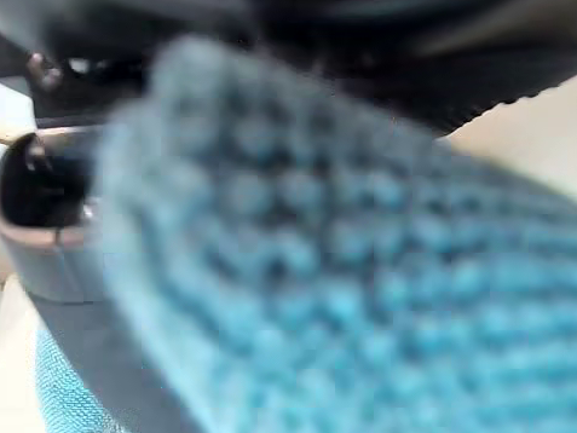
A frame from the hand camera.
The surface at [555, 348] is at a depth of 4.6 cm.
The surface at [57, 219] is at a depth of 6.3 cm.
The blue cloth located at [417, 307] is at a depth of 4.9 cm.
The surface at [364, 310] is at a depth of 4.8 cm.
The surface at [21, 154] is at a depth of 6.6 cm.
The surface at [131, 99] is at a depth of 5.8 cm.
